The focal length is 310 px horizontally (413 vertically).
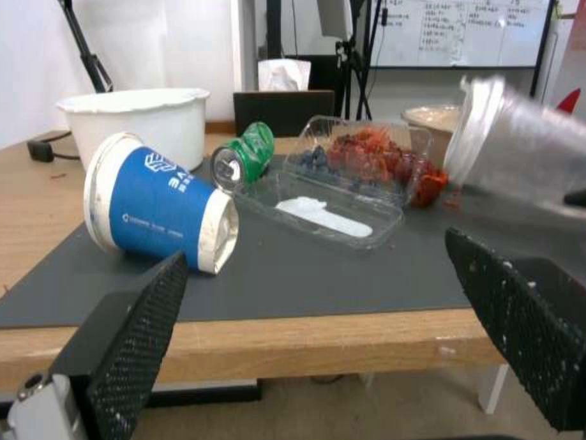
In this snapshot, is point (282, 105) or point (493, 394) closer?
point (282, 105)

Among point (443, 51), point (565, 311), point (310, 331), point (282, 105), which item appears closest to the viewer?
point (565, 311)

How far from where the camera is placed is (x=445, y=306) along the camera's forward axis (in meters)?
0.246

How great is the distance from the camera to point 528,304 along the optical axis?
7.9 centimetres

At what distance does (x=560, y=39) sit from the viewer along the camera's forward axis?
8.333 ft

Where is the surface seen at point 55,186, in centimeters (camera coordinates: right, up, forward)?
(-36.6, 3.8, 46.8)

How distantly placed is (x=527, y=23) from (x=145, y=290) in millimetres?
3320

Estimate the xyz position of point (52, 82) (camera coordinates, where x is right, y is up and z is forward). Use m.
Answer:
(-0.594, 0.255, 0.749)

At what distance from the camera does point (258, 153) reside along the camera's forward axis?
0.467 metres

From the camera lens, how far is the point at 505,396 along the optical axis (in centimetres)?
114.9

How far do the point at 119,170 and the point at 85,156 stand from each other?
0.248 metres

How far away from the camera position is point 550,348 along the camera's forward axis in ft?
0.240

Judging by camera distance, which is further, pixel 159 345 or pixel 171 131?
pixel 171 131

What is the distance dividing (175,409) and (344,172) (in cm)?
99.6

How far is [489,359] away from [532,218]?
0.738ft

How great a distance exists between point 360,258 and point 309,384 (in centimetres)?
98.2

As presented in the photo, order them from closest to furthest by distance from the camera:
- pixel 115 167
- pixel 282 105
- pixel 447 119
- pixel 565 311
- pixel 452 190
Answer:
pixel 565 311
pixel 115 167
pixel 452 190
pixel 447 119
pixel 282 105

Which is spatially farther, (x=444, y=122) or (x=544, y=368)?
(x=444, y=122)

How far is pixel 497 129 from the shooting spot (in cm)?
31.1

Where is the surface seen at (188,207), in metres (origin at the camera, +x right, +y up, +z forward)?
(-0.089, 0.008, 0.264)

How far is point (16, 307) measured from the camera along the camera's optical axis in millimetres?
247

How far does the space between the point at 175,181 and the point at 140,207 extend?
33mm

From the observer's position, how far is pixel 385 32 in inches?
95.49
